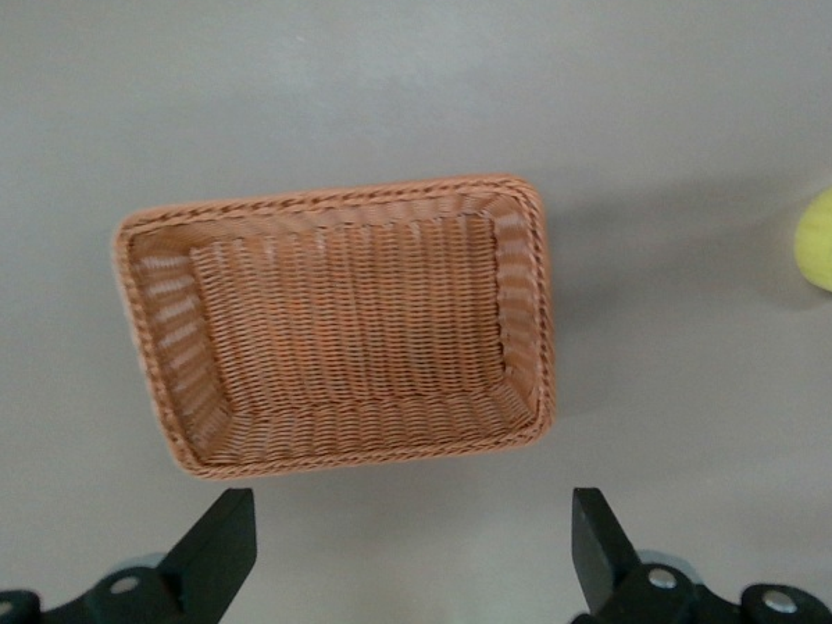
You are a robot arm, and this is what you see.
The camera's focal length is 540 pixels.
Centering the claw on the basket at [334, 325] means moving it 9.8 centimeters left and 0.5 centimeters up.
Looking down the gripper's axis, the fingertips are behind the basket by 34.3 centimeters.
